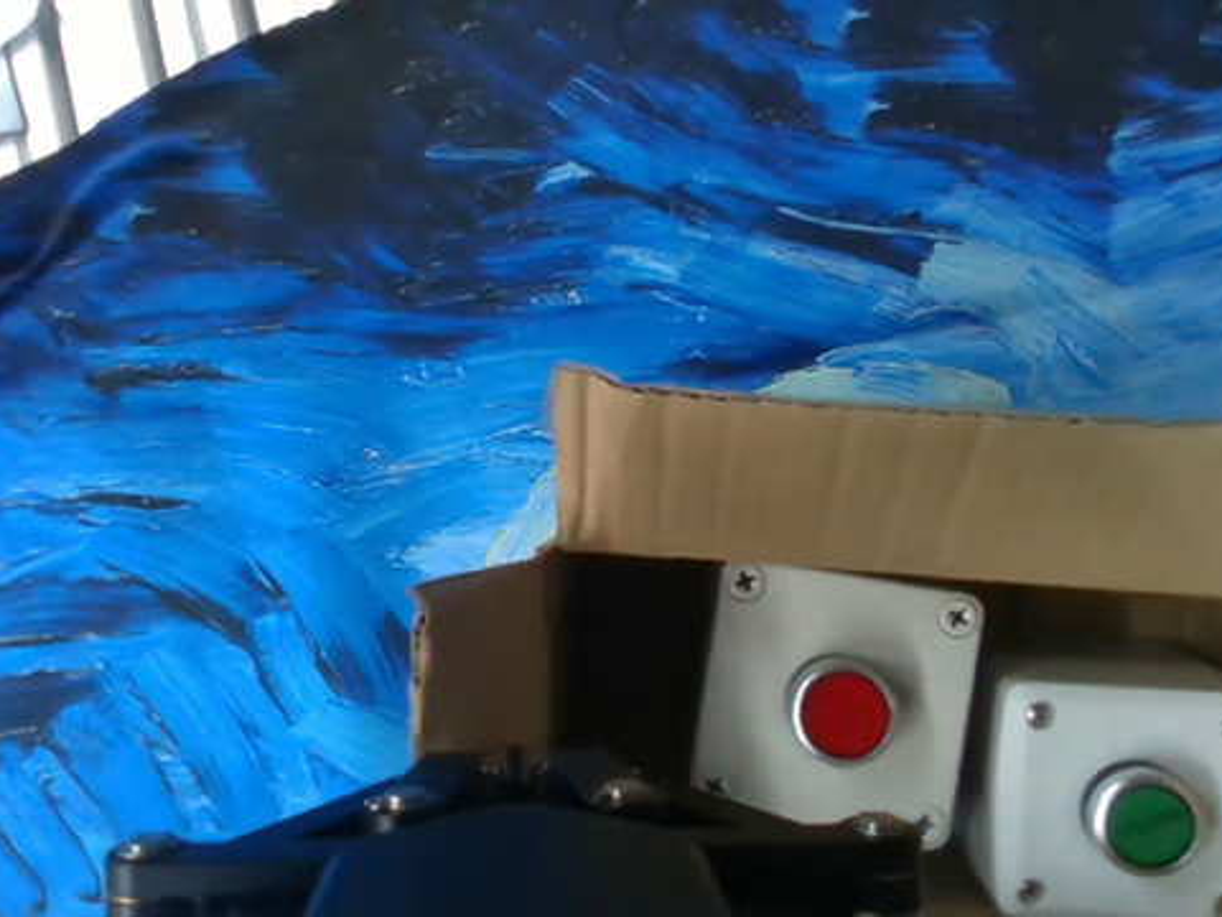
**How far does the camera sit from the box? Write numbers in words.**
twenty-five centimetres

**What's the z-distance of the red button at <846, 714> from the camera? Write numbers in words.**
thirty-one centimetres

